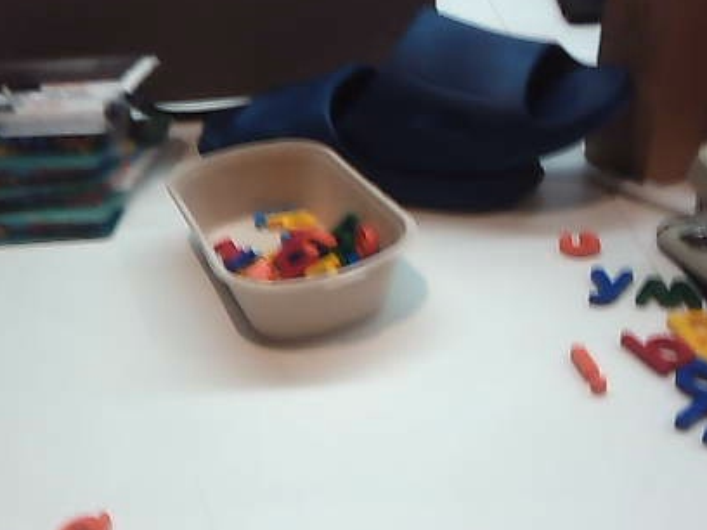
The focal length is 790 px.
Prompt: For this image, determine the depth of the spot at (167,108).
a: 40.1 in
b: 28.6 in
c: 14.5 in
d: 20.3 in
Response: b: 28.6 in

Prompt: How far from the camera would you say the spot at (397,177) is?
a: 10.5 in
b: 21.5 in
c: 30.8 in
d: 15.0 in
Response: b: 21.5 in

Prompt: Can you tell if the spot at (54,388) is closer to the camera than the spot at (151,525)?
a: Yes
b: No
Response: b: No

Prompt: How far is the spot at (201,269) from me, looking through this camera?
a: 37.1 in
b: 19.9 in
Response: b: 19.9 in

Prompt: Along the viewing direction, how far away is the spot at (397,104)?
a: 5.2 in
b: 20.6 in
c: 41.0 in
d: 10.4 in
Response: b: 20.6 in

